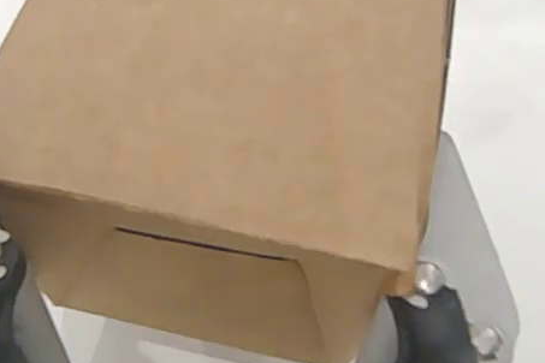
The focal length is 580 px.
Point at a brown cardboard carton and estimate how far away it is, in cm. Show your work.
Pixel: (202, 128)
Edges: (0, 49), (436, 148)
Apparent span = sqrt((436 - 0)**2 + (148 - 49)**2) = 447 px
True span ~ 8.0 cm
Distance from the camera = focal length * true span / apparent span = 580 * 8.0 / 447 = 10.4 cm
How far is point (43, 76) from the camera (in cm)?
10.3
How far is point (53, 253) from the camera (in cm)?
11.2
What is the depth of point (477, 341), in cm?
8.2
